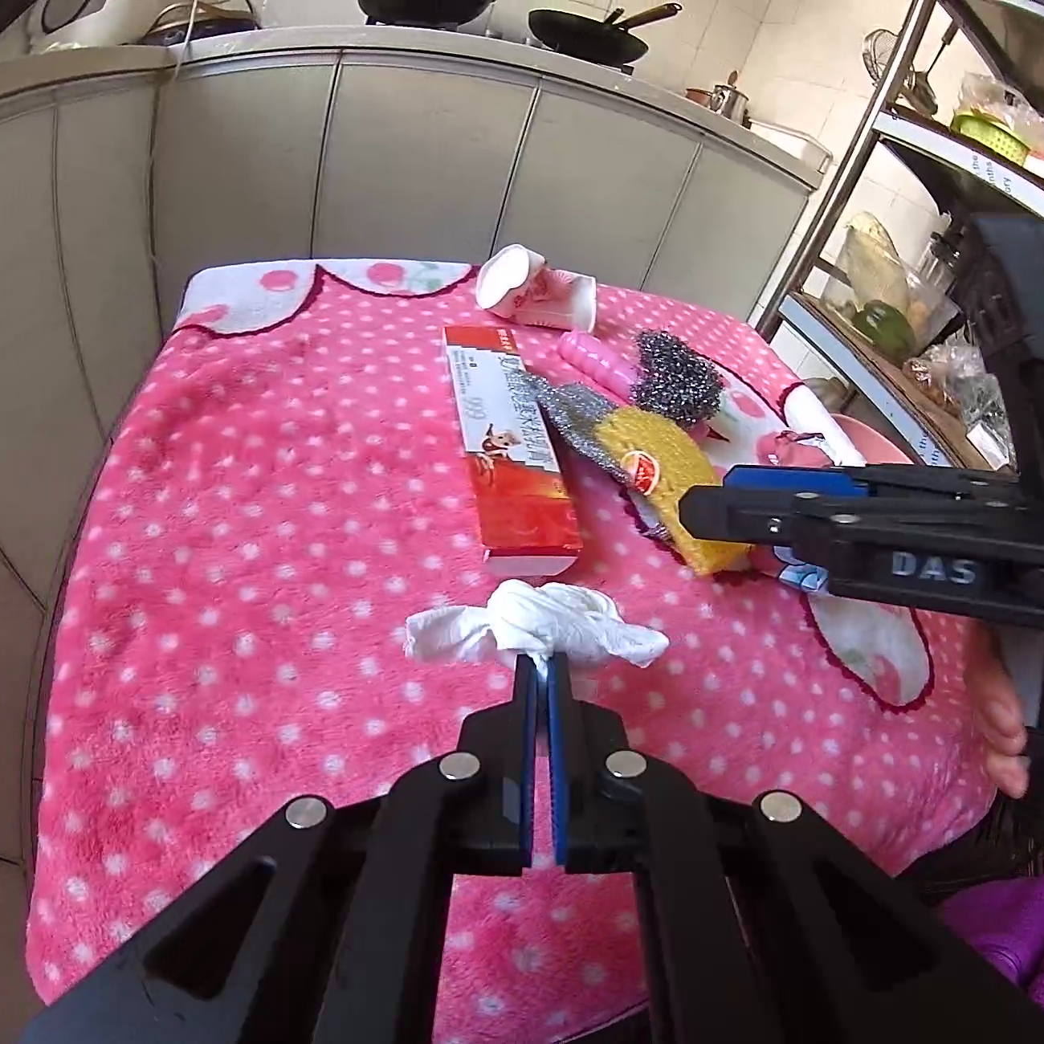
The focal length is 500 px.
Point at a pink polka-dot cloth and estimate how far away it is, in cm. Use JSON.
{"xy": [280, 505], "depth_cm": 18.1}
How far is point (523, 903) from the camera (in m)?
0.115
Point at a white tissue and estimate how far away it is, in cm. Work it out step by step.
Location: (552, 617)
Edges: (410, 616), (665, 636)
Size in pixels = √((665 - 410)² + (636 - 616)²) = 256 px
Real size ≈ 6.6 cm
Distance = focal length × real size / size in pixels = 500 × 6.6 / 256 = 12.9 cm
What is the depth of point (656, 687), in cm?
17.8
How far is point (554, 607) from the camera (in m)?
0.129
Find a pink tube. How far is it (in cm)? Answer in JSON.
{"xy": [579, 349], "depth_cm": 30.0}
